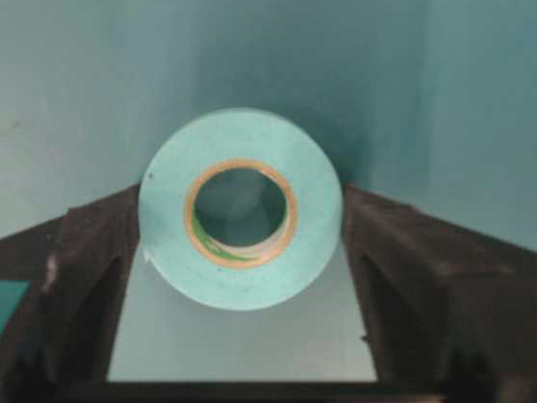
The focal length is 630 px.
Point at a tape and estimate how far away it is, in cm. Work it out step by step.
Location: (223, 275)
Edge pixels: (168, 282), (311, 139)
Size in pixels = √((311 - 168)² + (282 - 139)²) = 202 px
True size ≈ 5.3 cm
Depth = focal length · true size / size in pixels = 630 · 5.3 / 202 = 16.5 cm
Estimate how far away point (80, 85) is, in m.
0.168
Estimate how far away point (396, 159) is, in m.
0.170
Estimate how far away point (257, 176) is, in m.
0.172
